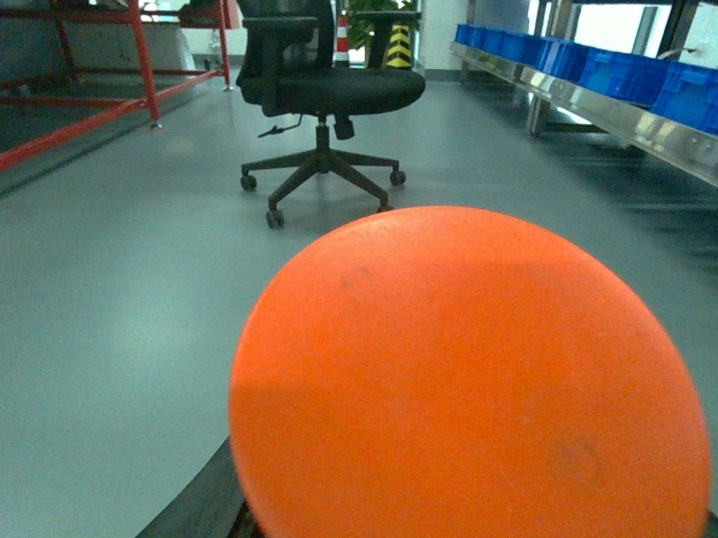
the surface at (611, 83) camera distance:
161.7 centimeters.
the surface at (273, 401) camera distance:
7.0 centimeters.
the surface at (453, 383) camera distance:
6.9 centimeters.
the surface at (427, 324) camera distance:
7.3 centimeters.
the surface at (459, 375) camera distance:
6.9 centimeters.
the surface at (496, 377) camera distance:
6.9 centimeters.
lens-to-surface at (287, 21) distance:
126.0 centimeters.
